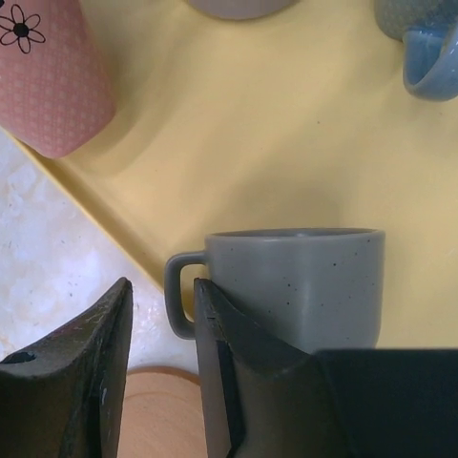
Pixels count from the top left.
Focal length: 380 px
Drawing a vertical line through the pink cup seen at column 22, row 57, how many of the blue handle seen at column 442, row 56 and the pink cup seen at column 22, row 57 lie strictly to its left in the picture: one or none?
none

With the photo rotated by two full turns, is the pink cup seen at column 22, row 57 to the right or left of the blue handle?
left

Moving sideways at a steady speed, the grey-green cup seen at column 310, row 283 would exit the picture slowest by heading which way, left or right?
left

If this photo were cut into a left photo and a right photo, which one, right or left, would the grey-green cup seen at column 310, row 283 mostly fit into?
right

